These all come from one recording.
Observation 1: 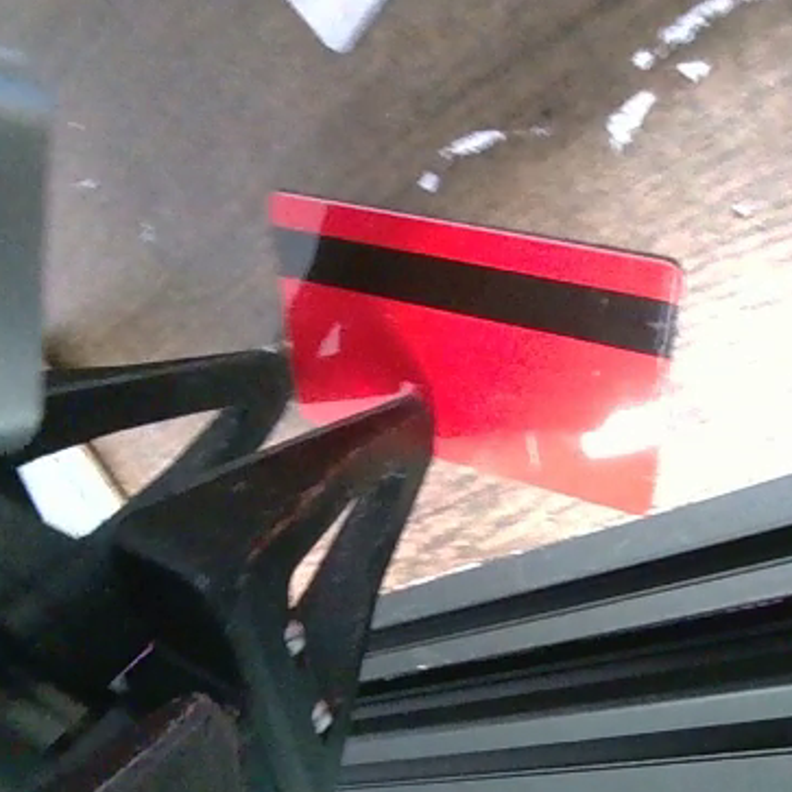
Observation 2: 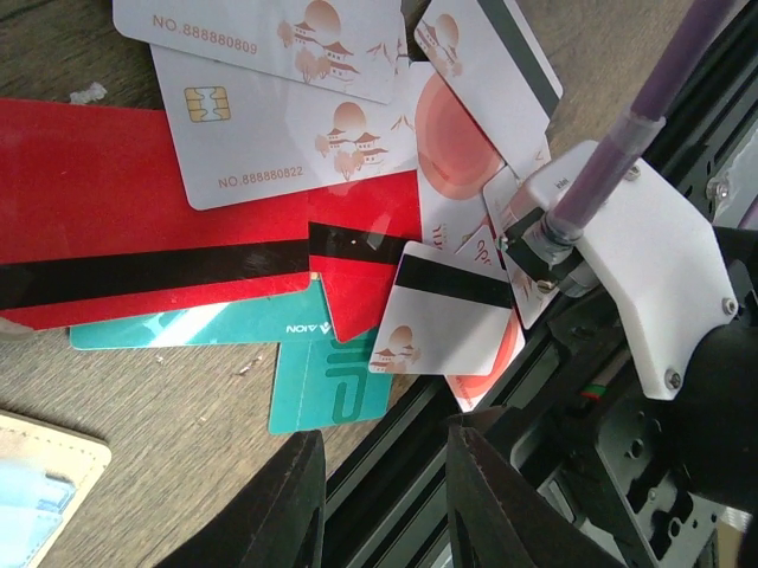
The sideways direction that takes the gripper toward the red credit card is left.
